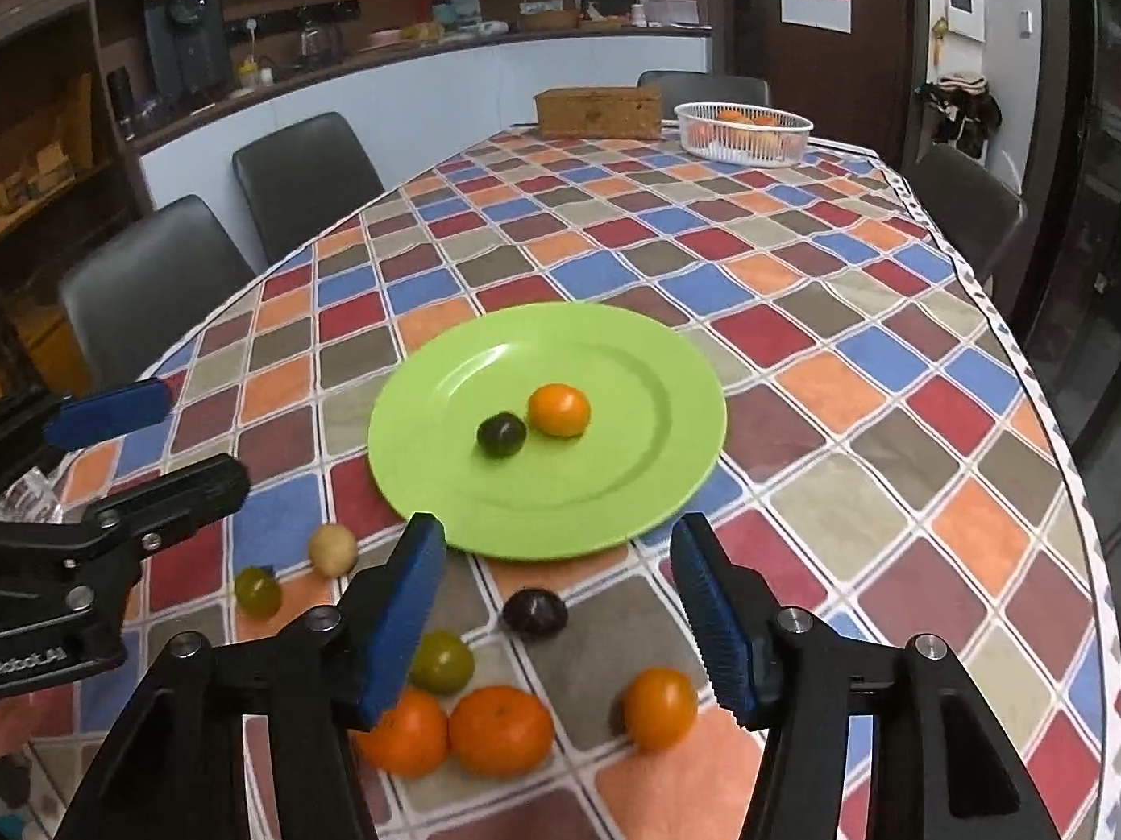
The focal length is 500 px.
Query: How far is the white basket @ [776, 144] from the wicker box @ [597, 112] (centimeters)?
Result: 36.4 cm
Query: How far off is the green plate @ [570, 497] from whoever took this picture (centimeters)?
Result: 26.5 cm
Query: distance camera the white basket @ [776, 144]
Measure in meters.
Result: 0.730 m
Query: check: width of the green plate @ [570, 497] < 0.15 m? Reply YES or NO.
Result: NO
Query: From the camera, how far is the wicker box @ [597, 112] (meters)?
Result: 0.889 m
